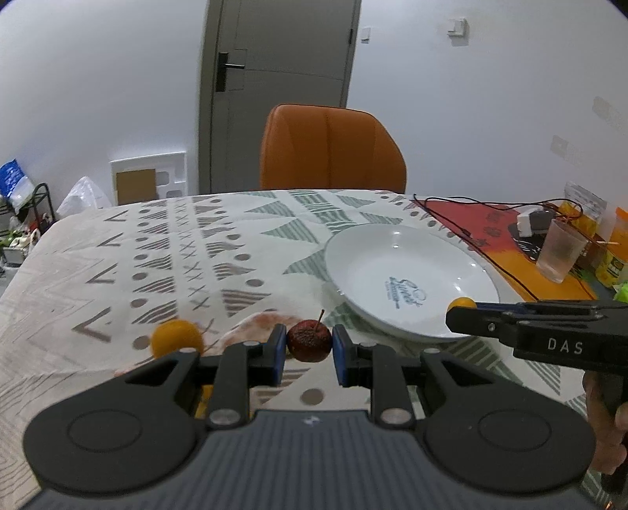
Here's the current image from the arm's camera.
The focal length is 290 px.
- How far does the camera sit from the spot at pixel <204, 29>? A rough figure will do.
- approximately 110 centimetres
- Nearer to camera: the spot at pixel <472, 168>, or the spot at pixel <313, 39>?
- the spot at pixel <472, 168>
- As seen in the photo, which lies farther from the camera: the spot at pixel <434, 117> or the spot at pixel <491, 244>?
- the spot at pixel <434, 117>
